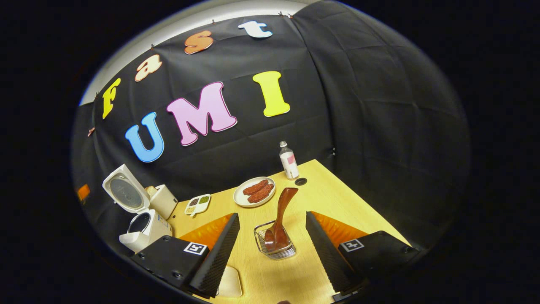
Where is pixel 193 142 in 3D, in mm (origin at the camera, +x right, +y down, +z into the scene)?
(-435, -76, 672)

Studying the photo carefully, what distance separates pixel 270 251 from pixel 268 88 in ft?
2.606

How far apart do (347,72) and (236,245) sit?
3.261 ft

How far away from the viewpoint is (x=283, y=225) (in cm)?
36.4

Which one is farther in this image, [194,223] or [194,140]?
[194,140]

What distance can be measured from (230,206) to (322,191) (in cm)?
39.2

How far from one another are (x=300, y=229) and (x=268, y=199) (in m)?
0.198

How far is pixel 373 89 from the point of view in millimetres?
422

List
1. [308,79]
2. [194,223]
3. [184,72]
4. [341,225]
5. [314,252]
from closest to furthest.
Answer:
1. [341,225]
2. [314,252]
3. [194,223]
4. [184,72]
5. [308,79]

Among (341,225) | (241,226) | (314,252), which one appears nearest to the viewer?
(341,225)

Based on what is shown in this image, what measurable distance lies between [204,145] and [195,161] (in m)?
0.134

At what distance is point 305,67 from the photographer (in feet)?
2.191

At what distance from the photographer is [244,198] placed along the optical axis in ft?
1.847

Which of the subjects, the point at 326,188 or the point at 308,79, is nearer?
the point at 326,188

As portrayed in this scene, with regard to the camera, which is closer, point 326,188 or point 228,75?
point 326,188

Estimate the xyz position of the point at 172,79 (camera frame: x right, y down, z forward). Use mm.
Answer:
(-578, -508, 509)

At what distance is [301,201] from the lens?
1.451ft

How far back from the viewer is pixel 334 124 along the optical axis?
0.775 meters

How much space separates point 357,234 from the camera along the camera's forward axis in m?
0.074

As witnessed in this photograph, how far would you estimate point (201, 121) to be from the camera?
0.648 m

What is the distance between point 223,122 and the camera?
679 mm

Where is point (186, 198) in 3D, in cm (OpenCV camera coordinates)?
(-58.5, 34.1, 76.1)

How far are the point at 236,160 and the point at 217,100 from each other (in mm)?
397
